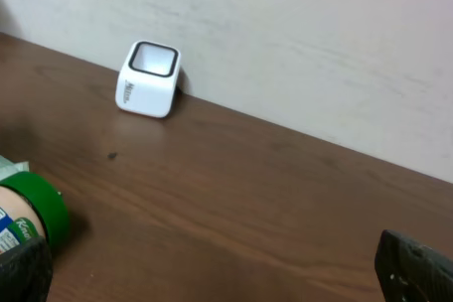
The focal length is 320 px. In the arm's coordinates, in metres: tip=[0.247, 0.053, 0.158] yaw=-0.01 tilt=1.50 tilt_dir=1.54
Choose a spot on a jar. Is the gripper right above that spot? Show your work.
Jar: pixel (15, 212)
Where the gripper would land: below the picture
Error right in the picture: about -0.114 m
Error up in the picture: about 0.104 m
Picture right, in the arm's axes = (cos(yaw), sin(yaw)) = (cos(-0.01), sin(-0.01)) = (1.000, -0.010)
Picture up, in the arm's axes = (-sin(yaw), cos(yaw)) = (0.010, 1.000)
Move = error right * picture right + error up * picture up = -0.114 * (1.000, -0.010) + 0.104 * (0.010, 1.000) = (-0.113, 0.105) m
Target = tip + move = (0.247, 0.053) + (-0.113, 0.105) = (0.134, 0.158) m
Distance to move = sqrt((-0.113)^2 + 0.105^2) = 0.154 m
Lined up (within 0.02 m)? 0.154 >= 0.02, so no
